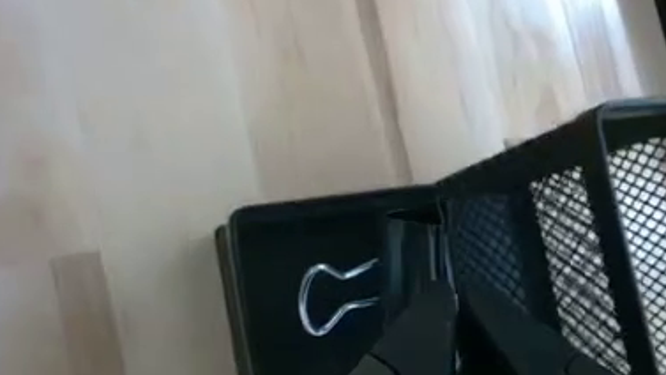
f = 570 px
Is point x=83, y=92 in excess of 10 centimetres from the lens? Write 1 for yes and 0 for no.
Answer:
1
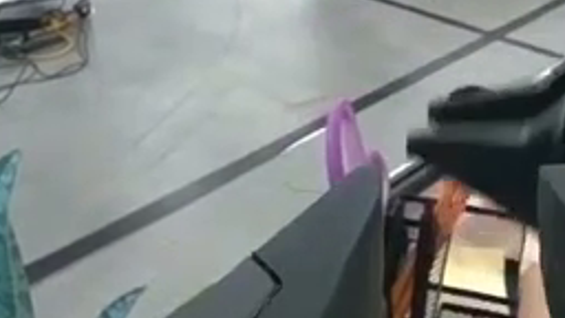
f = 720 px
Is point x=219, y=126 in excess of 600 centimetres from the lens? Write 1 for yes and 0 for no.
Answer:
0
